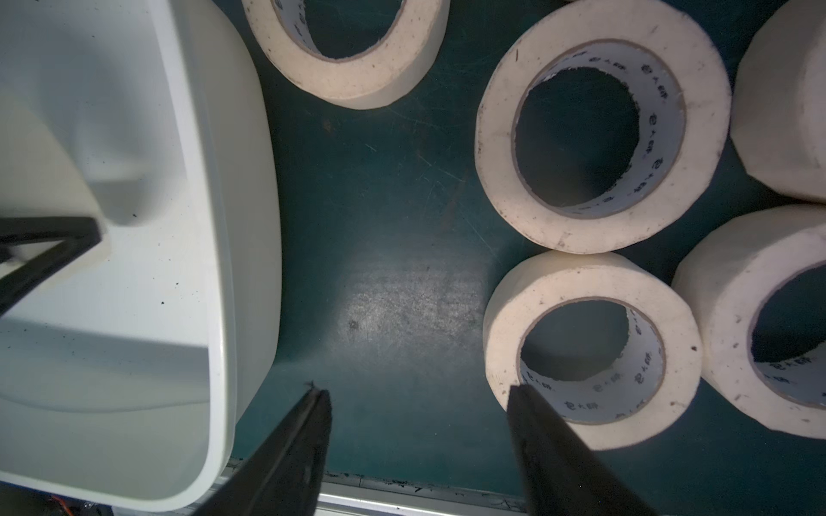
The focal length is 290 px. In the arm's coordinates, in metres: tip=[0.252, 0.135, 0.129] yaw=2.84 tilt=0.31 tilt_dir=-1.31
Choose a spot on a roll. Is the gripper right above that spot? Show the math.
Roll: pixel (638, 40)
Going straight down, the gripper lands at: (441, 288)
Gap right in the image ~ 0.093 m
Gap up in the image ~ 0.133 m
Image right, in the arm's axes = (cos(yaw), sin(yaw)) = (cos(2.84), sin(2.84)) = (-0.955, 0.297)
Image up, in the arm's axes = (-sin(yaw), cos(yaw)) = (-0.297, -0.955)
Move = gap right * image right + gap up * image up = 0.093 * (-0.955, 0.297) + 0.133 * (-0.297, -0.955) = (-0.128, -0.099) m
New position = tip + move = (0.252, 0.135) + (-0.128, -0.099) = (0.124, 0.036) m
Distance to move = sqrt((-0.128)**2 + (-0.099)**2) = 0.162 m
Lined up (within 0.02 m)? 0.162 >= 0.02, so no
